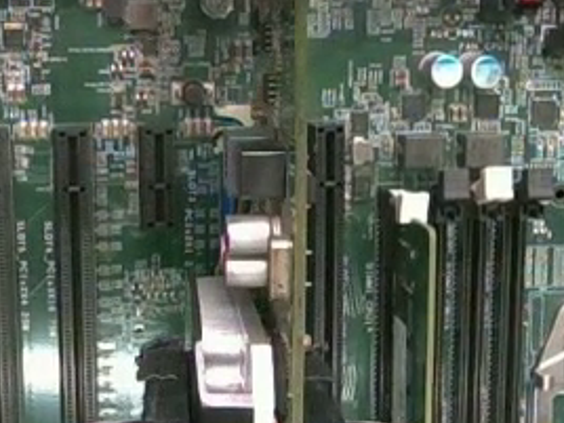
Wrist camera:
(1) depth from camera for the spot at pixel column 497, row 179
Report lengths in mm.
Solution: About 201 mm.
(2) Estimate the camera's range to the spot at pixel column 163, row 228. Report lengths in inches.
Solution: That's 8.1 in.
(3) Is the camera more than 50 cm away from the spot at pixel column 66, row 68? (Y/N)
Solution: N
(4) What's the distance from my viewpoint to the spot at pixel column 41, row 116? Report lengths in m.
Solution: Somewhere near 0.197 m.
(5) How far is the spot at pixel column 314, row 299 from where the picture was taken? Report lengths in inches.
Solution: About 8.4 in.
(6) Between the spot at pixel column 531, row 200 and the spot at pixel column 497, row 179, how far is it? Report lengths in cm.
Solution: It comes to 1.0 cm.
